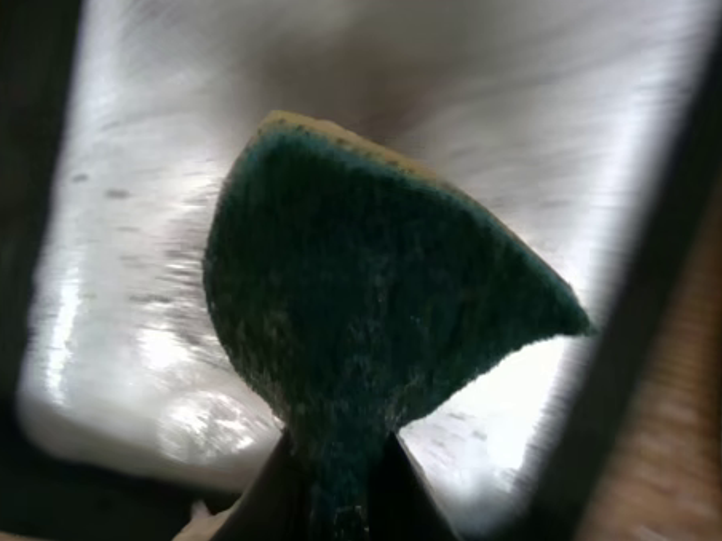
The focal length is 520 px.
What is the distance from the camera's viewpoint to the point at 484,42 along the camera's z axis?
0.154 meters

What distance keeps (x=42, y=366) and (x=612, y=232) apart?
0.187 metres

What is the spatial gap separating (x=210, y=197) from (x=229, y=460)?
0.286ft

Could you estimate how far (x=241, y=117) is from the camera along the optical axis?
0.150m

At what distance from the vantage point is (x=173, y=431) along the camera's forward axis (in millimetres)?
167

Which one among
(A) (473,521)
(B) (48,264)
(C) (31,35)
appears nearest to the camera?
(C) (31,35)

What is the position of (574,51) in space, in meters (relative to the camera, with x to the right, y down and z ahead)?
(0.064, -0.066, 0.159)

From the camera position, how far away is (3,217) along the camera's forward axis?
0.138 meters

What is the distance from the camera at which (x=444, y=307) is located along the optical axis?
0.090 metres

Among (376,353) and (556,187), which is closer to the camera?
(376,353)

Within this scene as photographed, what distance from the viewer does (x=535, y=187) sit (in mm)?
166

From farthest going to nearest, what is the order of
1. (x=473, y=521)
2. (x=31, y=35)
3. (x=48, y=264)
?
(x=473, y=521) > (x=48, y=264) > (x=31, y=35)

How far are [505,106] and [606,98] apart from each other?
0.106ft

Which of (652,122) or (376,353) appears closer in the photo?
(376,353)

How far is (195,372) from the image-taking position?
16.4 cm

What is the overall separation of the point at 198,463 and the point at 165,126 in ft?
0.356

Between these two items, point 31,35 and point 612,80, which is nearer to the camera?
point 31,35

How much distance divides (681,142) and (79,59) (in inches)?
7.24

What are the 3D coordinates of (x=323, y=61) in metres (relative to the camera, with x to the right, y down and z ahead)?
(-0.011, -0.060, 0.150)

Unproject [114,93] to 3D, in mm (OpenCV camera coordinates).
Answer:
(-70, -50, 144)

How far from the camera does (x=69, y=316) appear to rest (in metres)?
0.155

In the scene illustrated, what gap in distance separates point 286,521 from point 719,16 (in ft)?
0.620

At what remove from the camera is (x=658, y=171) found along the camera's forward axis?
6.70 inches
